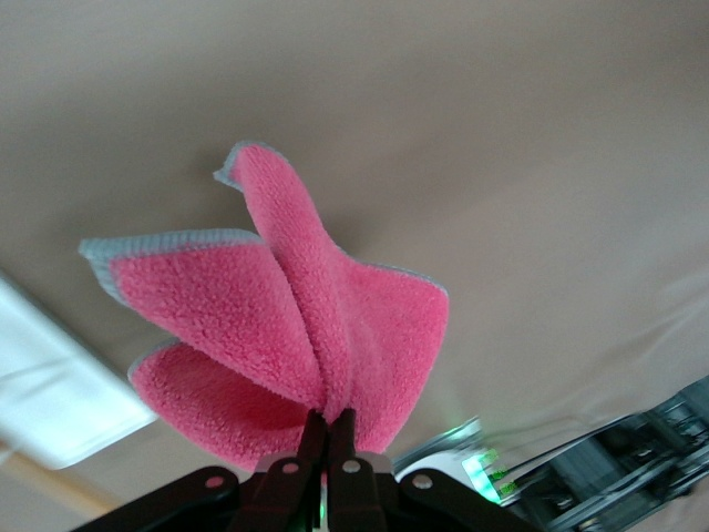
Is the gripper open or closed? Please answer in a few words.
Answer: Closed on an item
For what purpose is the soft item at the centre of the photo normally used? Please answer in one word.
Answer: Cleaning
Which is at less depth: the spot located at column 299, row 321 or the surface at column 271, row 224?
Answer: The spot located at column 299, row 321
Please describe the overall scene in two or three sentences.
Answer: A black gripper holds a fluffy pink cloth with grey-blue edging above a plain beige surface. A white, rounded-corner object is partly visible at the left edge. At the lower right there is dark equipment, together with a pale object lit by a green glow.
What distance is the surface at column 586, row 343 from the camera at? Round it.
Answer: About 26 inches
